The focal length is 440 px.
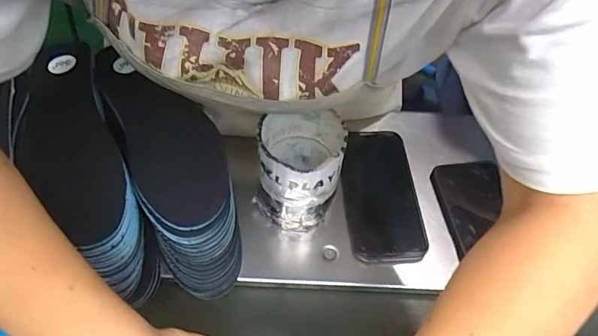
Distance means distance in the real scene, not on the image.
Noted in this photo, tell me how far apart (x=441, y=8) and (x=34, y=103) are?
14.47 inches

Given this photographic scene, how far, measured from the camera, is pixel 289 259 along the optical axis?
1.864 feet

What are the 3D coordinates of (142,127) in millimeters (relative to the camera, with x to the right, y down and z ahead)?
(-143, -37, 400)

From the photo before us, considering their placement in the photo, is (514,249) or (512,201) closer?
(514,249)

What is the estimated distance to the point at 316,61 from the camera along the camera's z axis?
0.275 metres

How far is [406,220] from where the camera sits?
1.571ft

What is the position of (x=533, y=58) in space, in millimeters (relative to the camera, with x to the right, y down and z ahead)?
(115, -54, 214)

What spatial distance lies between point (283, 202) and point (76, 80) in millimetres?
238

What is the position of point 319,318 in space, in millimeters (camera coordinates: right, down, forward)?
(21, 154, 448)

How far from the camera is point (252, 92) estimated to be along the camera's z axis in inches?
11.78

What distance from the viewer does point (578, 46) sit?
0.203m

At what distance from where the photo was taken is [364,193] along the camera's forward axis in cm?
52.3

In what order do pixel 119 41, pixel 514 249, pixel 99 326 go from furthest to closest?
pixel 119 41 > pixel 99 326 > pixel 514 249

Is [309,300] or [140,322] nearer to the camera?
[140,322]

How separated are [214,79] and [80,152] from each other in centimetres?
21.4

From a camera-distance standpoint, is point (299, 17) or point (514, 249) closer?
point (514, 249)

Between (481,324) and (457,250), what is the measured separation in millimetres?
262

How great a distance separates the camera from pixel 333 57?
0.272 m

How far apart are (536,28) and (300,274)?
456 mm

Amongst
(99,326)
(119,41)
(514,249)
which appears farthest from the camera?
(119,41)

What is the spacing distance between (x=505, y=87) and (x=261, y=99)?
15.3cm

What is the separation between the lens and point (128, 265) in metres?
0.385

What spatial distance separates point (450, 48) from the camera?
281mm
